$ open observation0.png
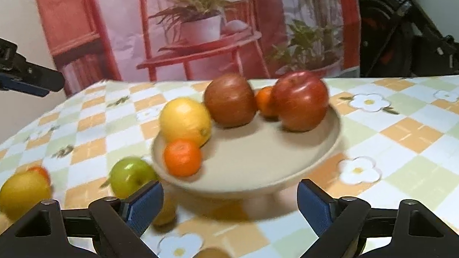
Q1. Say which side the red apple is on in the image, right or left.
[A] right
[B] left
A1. [A] right

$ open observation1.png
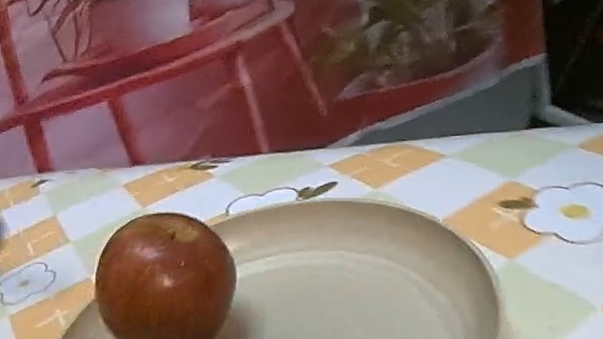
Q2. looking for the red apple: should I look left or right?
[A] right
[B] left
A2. [B] left

